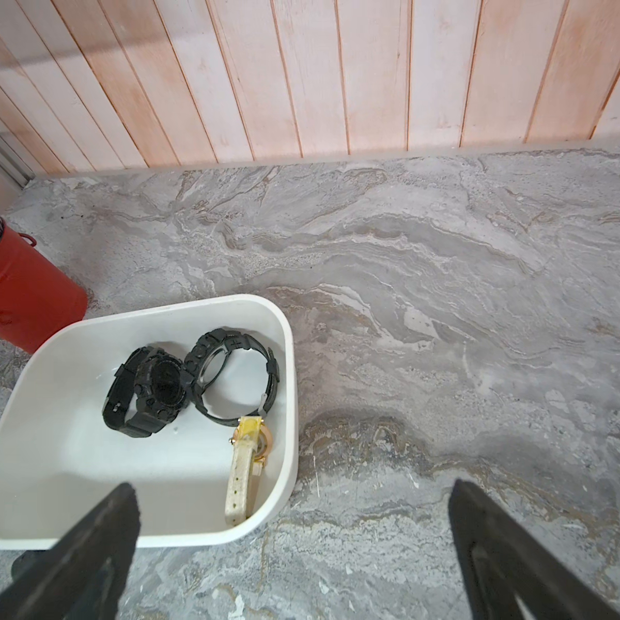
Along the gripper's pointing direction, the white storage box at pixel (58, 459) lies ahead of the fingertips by 162 mm.
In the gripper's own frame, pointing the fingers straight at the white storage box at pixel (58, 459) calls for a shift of 222 mm to the left and 173 mm down.
